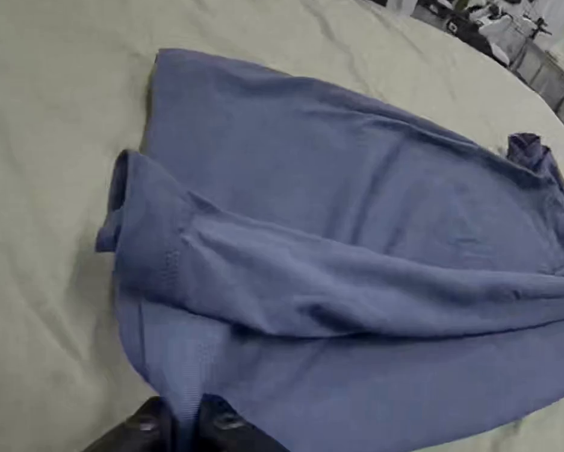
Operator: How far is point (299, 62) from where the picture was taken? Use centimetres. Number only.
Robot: 34.4
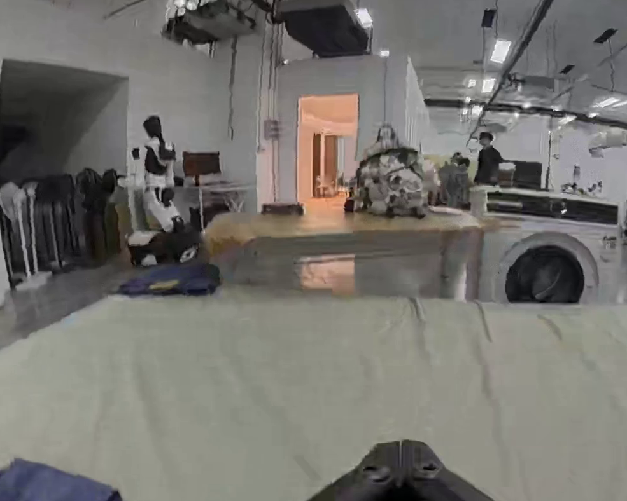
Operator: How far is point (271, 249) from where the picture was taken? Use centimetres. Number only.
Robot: 100.9
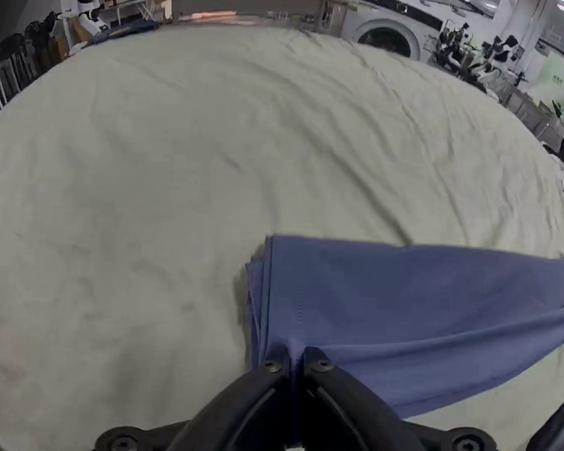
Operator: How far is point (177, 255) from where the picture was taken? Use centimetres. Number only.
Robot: 14.9
